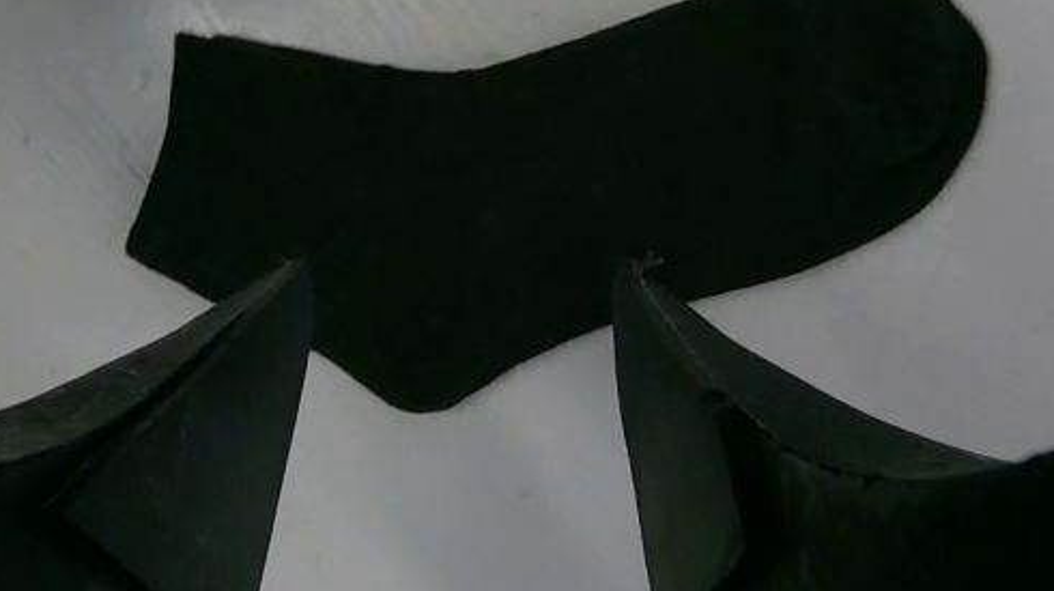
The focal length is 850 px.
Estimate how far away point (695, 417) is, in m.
0.088
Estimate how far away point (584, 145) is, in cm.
26.0
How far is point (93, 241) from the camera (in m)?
0.279
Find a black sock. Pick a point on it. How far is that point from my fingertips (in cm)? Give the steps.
Where the fingertips would meet: at (457, 285), depth ≈ 14.9 cm
Black sock: at (725, 140), depth ≈ 25.4 cm
Forward = object depth - fingertip depth = 25.4 - 14.9 = 10.5 cm
Right of the fingertips ≈ 7.7 cm
Down from the fingertips ≈ -3.0 cm
Total distance = √(forward² + right² + down²) = √(10.5² + 7.7² + (-3.0)²) = 13.4 cm
